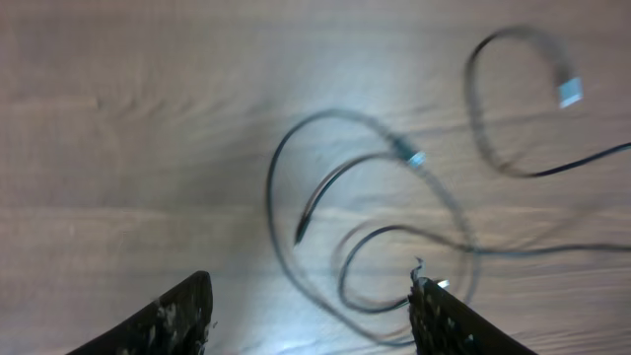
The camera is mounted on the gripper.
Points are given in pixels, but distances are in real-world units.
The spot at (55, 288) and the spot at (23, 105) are 8.0 in apart.
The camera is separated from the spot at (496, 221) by 15.5 in.
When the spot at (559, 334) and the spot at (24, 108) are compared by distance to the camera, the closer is the spot at (24, 108).
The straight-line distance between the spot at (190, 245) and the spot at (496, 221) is 14.5 in.
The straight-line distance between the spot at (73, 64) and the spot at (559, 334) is 26.3 in.
